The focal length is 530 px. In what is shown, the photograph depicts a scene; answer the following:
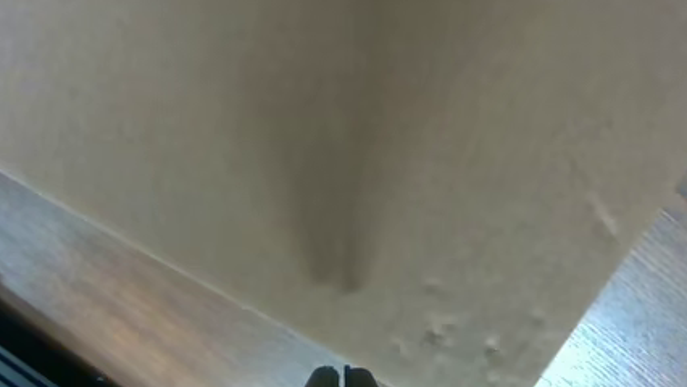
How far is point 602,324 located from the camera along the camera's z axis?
0.806 feet

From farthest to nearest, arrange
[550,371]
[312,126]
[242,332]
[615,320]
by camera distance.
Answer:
[242,332] → [550,371] → [615,320] → [312,126]

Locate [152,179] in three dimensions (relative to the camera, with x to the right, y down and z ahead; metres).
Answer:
(-0.039, -0.003, 0.107)

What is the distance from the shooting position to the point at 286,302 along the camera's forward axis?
0.351ft

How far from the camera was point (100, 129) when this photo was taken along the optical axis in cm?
10.7

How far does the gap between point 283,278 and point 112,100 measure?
0.050m

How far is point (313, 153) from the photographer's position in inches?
4.07

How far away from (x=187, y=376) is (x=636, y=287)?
262mm

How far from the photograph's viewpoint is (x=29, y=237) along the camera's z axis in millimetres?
315

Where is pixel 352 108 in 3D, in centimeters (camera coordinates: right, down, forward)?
(0.2, -1.6, 10.2)

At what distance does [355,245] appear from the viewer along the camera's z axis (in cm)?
10.4

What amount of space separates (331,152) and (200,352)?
0.255 metres

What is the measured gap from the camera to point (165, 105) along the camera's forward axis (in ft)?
0.345

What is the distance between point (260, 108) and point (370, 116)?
0.071 feet

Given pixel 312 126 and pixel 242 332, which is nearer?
pixel 312 126

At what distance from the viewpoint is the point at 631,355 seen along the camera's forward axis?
24.8 centimetres

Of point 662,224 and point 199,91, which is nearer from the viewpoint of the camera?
point 199,91
